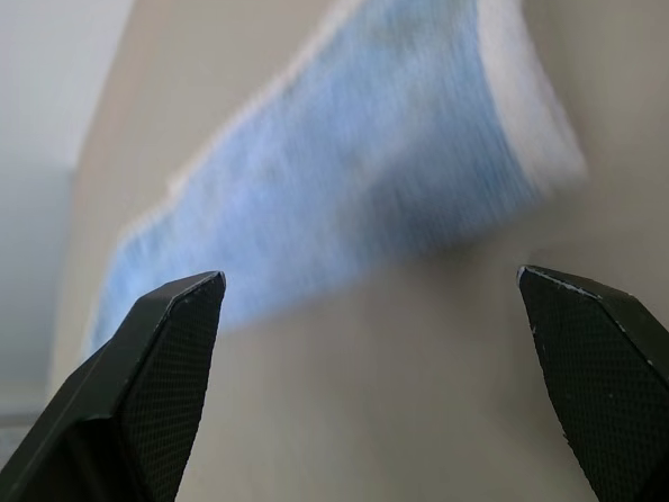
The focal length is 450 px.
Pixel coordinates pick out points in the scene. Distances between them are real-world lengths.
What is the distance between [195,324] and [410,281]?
5.8 centimetres

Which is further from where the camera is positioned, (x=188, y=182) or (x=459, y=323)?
(x=188, y=182)

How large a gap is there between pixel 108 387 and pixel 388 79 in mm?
108

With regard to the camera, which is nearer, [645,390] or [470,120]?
[645,390]

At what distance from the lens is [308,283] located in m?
0.154

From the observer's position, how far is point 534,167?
9.2 cm

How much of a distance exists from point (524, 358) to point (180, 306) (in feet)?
0.229

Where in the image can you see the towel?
(344, 169)

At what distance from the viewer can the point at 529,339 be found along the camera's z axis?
94 millimetres

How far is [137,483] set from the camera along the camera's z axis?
61mm

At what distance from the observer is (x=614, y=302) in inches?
2.86

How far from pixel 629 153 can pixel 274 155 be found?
0.421 ft

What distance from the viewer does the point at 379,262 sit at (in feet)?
0.413

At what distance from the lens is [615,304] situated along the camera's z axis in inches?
2.85

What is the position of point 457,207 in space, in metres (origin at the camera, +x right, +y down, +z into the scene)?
(0.029, -0.010, 0.105)

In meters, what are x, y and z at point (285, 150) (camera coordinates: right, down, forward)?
(-0.020, -0.040, 0.175)

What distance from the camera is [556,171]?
0.295 feet

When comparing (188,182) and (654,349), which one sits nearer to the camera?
(654,349)
